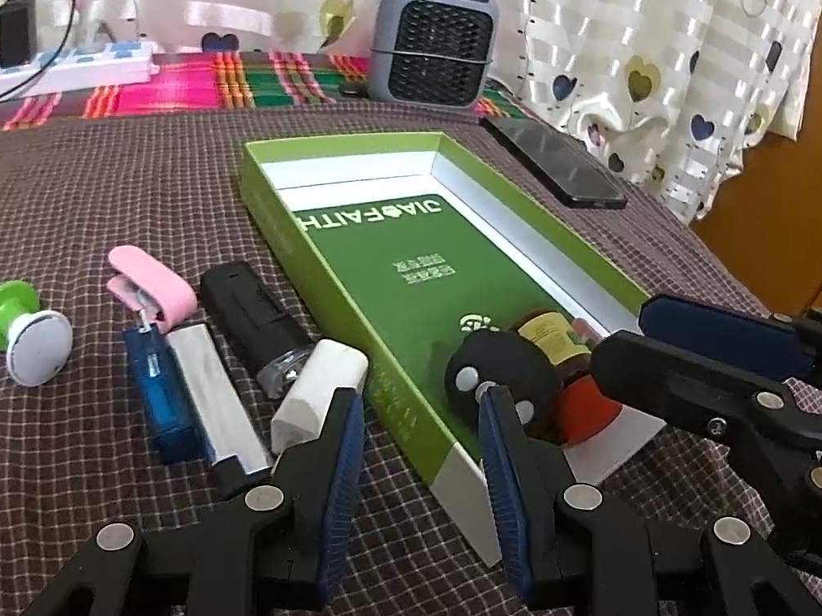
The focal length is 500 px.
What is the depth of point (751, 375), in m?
0.10
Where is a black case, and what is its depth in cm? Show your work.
Location: (251, 318)
Edge pixels: (231, 347), (280, 304)
Apparent size = √((280 - 231)² + (347 - 304)²) = 65 px
True size ≈ 2.7 cm
Distance from the camera = focal length × true size / apparent size = 500 × 2.7 / 65 = 20.8 cm
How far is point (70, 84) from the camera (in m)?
0.38
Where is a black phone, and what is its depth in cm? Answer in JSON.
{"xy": [552, 160], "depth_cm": 44.0}
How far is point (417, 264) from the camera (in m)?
0.28
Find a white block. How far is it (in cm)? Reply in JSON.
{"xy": [316, 384], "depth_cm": 16.3}
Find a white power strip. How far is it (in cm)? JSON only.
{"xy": [44, 74], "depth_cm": 35.6}
